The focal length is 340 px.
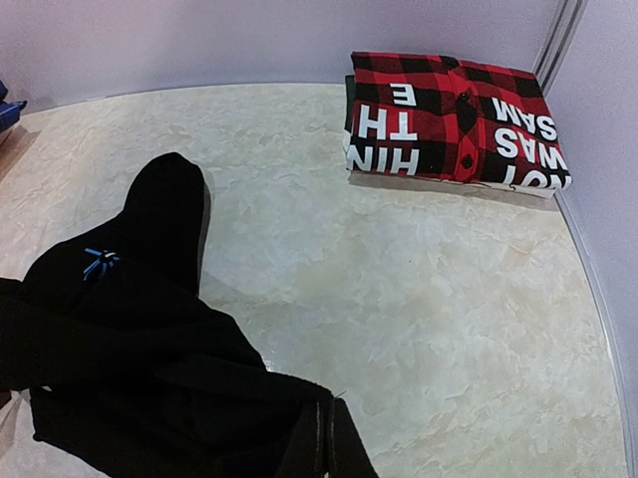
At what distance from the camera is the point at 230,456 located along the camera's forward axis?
0.577ft

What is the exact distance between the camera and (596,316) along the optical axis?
28.9cm

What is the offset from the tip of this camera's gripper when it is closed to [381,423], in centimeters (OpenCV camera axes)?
(4.7, 9.5, 14.7)

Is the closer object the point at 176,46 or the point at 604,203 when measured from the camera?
the point at 604,203

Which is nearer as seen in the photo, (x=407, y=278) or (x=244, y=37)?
(x=407, y=278)

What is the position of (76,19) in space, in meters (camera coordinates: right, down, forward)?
(-0.397, -0.355, 0.372)

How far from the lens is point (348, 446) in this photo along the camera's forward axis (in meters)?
0.066

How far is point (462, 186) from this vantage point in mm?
382

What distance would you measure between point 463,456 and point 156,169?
0.401 m

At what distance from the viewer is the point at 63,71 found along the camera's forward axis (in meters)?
0.446

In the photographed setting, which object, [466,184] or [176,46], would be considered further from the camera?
[176,46]

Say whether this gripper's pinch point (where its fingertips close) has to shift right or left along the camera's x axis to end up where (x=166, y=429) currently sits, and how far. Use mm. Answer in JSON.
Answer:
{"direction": "left", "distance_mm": 102}

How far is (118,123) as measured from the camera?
0.440m

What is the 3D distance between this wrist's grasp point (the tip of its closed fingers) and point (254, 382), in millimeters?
93

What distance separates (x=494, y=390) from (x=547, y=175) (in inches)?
9.77

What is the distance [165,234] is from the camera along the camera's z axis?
0.287 m

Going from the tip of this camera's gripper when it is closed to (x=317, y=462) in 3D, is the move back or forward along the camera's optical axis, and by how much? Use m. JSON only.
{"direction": "back", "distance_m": 0.030}

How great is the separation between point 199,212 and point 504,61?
0.517 metres

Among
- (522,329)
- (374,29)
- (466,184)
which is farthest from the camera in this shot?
(374,29)

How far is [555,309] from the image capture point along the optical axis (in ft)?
0.967

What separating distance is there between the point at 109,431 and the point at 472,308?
320 millimetres

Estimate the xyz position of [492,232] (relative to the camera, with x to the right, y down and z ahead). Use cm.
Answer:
(19.2, -0.6, 34.6)

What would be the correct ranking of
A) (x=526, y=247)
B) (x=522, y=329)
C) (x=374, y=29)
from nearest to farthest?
(x=522, y=329) → (x=526, y=247) → (x=374, y=29)

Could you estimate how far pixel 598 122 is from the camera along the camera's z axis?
347 millimetres

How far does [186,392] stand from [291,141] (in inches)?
12.43

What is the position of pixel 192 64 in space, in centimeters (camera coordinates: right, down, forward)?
(-20.7, -28.1, 47.4)

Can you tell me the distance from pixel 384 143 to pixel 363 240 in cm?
10.2
